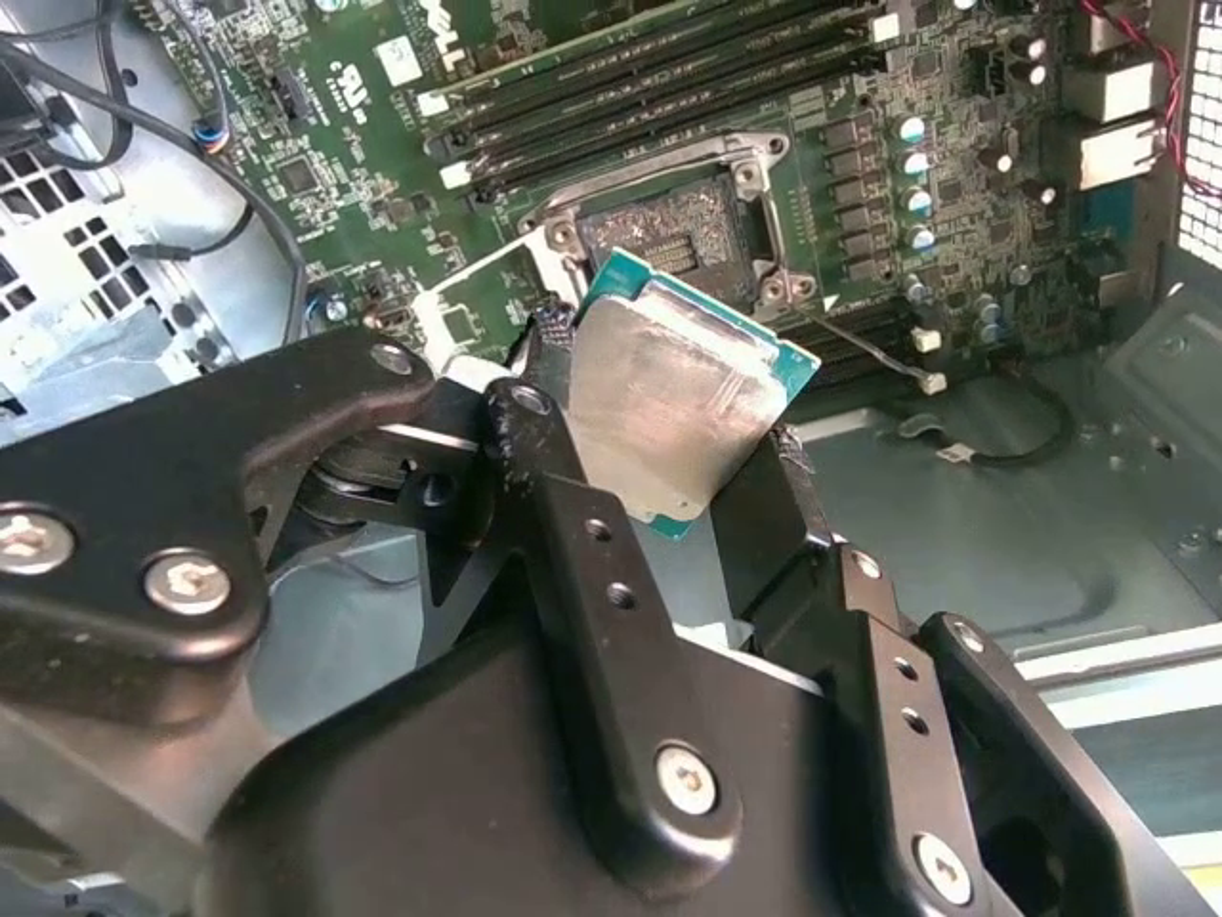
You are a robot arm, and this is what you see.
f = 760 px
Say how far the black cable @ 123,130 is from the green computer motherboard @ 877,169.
26.4 cm
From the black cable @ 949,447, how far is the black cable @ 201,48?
30.6 cm
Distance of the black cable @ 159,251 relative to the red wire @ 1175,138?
36.1 cm
